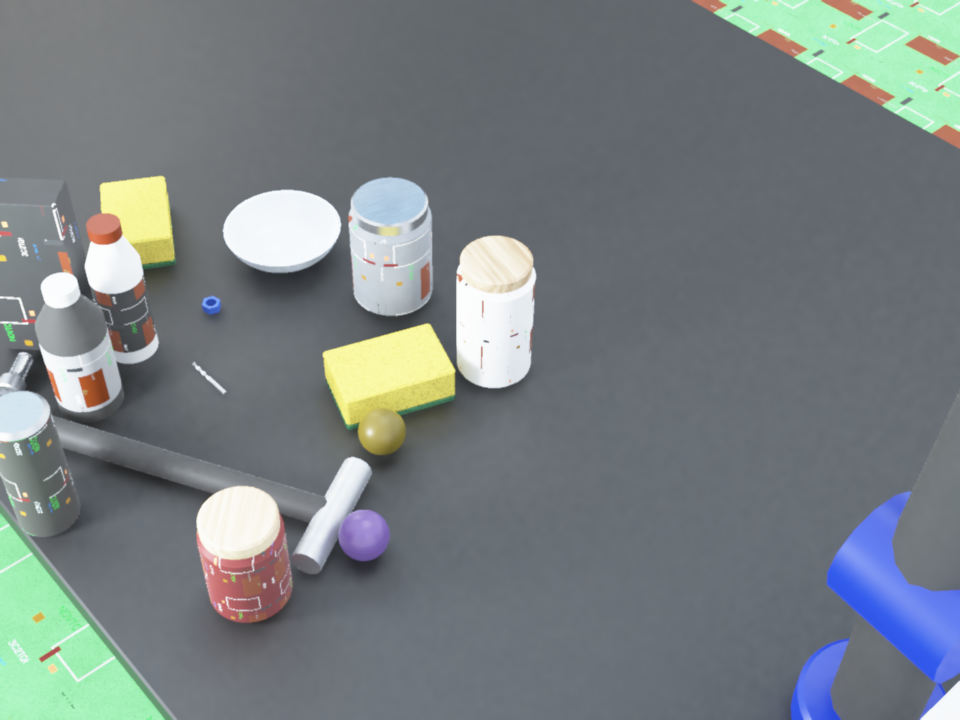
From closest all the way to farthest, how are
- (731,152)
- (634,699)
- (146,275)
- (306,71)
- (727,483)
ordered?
1. (634,699)
2. (727,483)
3. (146,275)
4. (731,152)
5. (306,71)

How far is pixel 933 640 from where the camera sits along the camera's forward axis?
87.3 cm

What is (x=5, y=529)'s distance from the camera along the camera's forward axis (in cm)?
193.7

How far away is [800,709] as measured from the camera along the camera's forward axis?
1028 millimetres

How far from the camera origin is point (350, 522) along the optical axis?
3.716ft

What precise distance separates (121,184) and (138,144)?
128mm

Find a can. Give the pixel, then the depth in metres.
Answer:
(35, 466), 1.100 metres

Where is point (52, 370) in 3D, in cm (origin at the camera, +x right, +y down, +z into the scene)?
(-38.2, 0.9, 121.6)

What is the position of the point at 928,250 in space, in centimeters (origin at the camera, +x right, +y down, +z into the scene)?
(47.5, -11.6, 144.3)

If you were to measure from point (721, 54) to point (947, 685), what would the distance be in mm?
888

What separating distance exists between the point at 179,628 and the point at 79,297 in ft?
0.996

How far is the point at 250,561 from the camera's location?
1.051 meters

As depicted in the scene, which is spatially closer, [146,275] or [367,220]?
[367,220]

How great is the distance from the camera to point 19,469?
1.097 m

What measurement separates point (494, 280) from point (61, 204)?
0.389m

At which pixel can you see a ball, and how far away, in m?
(363,535), 1.126 m

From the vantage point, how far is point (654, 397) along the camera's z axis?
129.0cm

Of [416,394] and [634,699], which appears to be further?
[416,394]

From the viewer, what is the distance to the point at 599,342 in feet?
4.397
